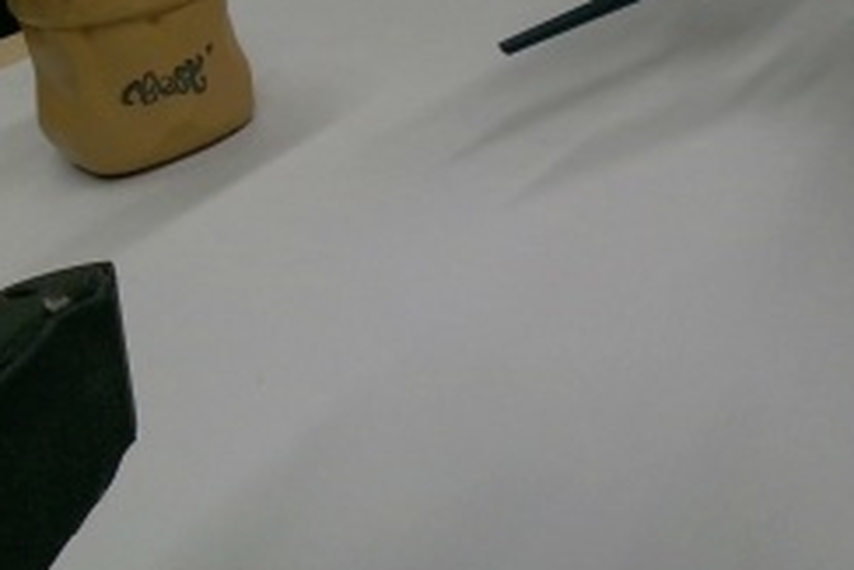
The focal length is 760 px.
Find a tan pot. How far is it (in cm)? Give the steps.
Position in the image: (131, 36)
Opposite edges: (36, 67), (225, 15)
Size in the image = √((225 − 36)² + (67 − 15)²) = 196 px
Actual size ≈ 7.0 cm
Distance from the camera = focal length × actual size ÷ size in the image = 760 × 7.0 ÷ 196 = 27.1 cm
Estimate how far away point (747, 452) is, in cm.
17.7
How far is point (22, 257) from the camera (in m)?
0.258
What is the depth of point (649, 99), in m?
0.312
